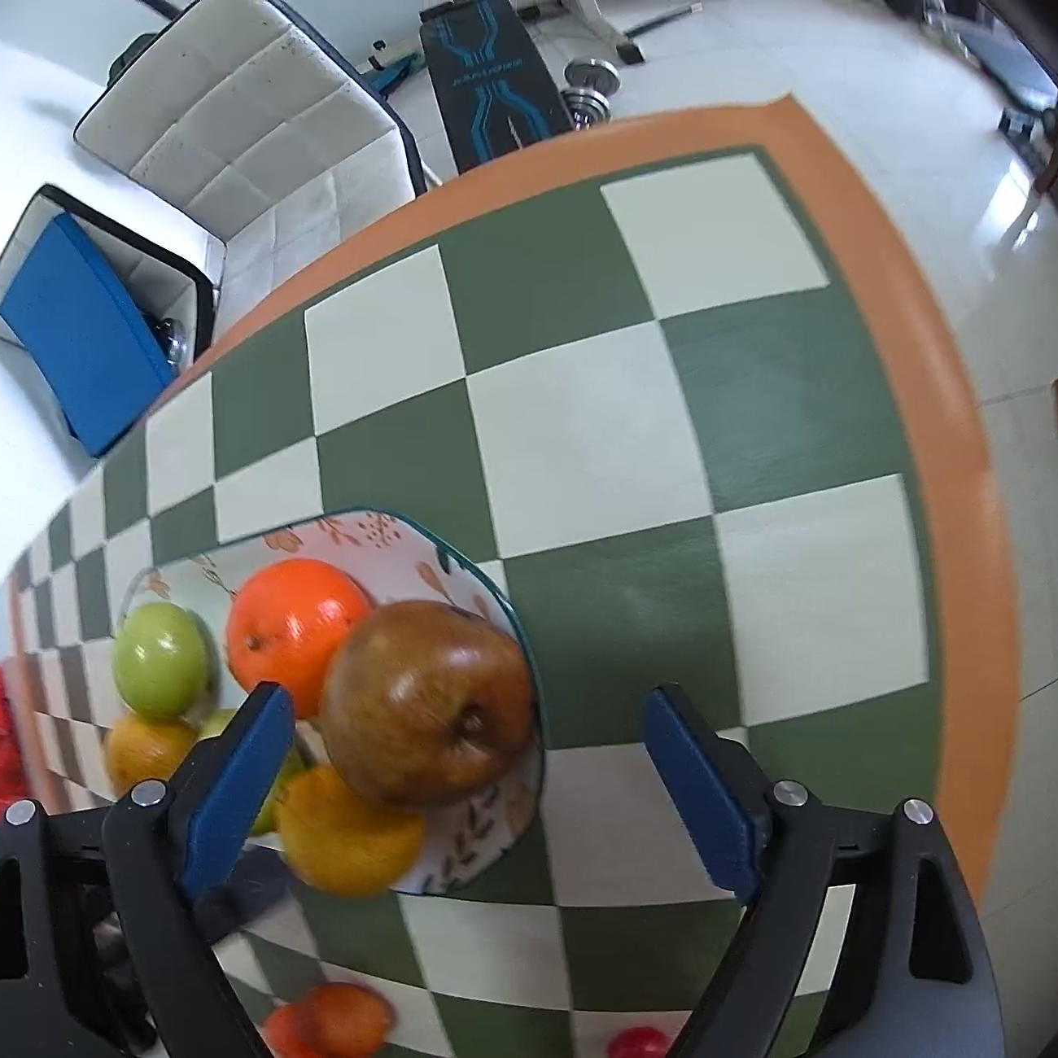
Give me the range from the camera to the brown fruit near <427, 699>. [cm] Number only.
12.6
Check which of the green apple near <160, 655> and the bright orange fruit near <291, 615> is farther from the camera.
green apple
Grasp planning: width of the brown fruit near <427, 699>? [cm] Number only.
6.2
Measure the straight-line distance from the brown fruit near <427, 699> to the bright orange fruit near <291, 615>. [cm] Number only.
6.6
